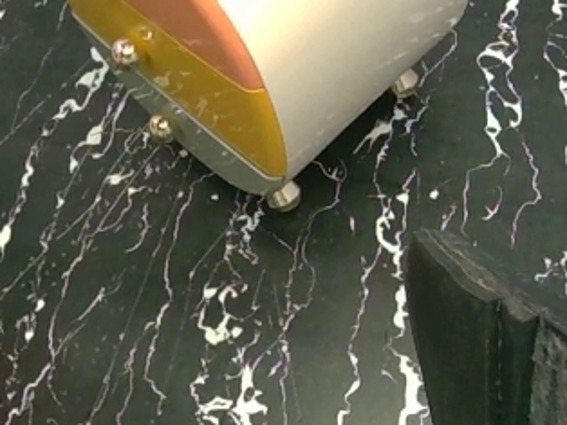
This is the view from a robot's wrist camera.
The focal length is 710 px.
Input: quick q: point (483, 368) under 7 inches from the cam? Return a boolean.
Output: true
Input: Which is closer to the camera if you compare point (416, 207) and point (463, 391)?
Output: point (463, 391)
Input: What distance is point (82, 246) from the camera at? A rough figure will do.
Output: 20 inches
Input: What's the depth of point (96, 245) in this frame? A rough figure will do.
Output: 20 inches
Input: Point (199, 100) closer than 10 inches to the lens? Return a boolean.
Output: false
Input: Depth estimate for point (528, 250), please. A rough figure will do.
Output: 18 inches
